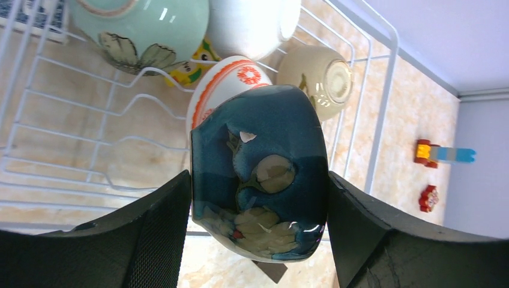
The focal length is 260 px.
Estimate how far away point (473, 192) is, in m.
0.780
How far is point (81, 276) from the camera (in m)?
0.057
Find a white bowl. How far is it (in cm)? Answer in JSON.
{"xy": [236, 75], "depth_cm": 23.8}
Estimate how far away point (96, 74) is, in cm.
26.7
